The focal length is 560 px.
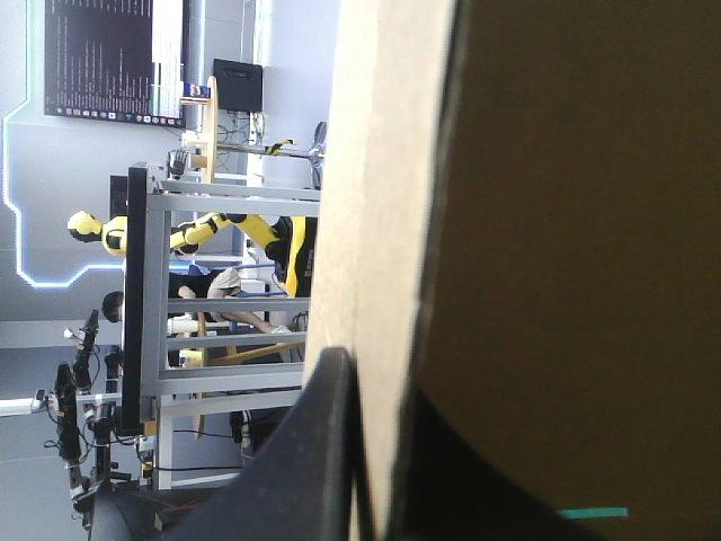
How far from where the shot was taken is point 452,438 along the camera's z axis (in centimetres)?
7.9

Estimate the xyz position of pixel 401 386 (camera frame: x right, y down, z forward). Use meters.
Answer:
(0.008, 0.025, 0.096)

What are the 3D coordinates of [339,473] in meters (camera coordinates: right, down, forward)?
(-0.002, 0.031, 0.074)

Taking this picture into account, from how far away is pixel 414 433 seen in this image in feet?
0.27

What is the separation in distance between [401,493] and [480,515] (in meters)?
0.01

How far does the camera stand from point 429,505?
0.06 meters

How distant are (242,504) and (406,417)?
0.03 m

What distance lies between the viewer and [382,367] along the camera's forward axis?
0.334 feet

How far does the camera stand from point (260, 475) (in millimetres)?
73

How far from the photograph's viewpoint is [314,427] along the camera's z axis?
0.09 m

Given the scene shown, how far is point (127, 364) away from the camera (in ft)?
1.90

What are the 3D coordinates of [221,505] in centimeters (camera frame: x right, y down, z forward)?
(-1.6, 3.1, 6.6)

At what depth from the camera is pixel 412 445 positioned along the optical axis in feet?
0.26

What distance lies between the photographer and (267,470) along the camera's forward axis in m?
0.07
